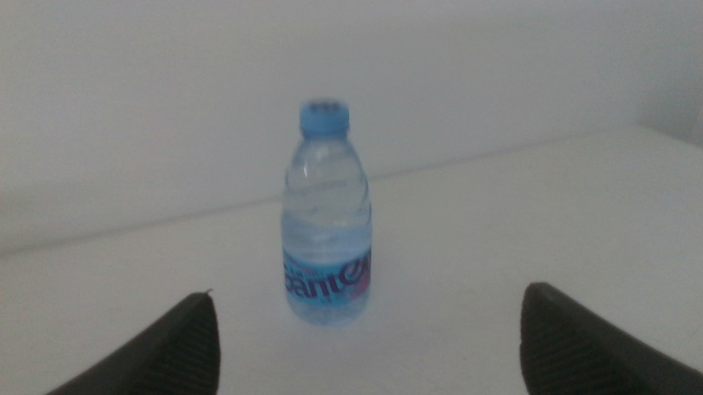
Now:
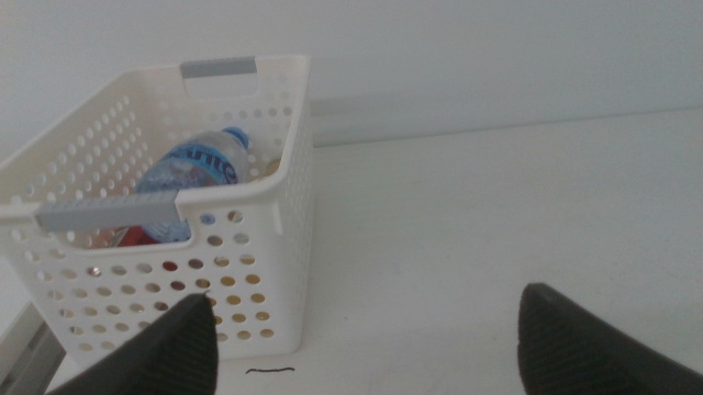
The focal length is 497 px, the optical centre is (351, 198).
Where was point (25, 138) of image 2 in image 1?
out of view
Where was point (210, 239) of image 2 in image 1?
out of view
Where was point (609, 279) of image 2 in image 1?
out of view
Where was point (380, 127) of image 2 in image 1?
[79, 220]
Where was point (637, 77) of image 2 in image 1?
[382, 137]
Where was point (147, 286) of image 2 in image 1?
out of view
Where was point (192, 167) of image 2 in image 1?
out of view
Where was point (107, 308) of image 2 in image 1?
out of view
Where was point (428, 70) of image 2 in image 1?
[135, 144]
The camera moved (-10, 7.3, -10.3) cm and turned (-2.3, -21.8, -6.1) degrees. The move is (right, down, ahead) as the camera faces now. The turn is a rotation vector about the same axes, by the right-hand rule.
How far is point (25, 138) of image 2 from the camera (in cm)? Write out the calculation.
Same point in image 1: out of view, so can't triangulate
Depth by eye: about 60.8 cm
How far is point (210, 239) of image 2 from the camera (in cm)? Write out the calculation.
Same point in image 1: out of view, so can't triangulate
Depth by eye: about 27.3 cm
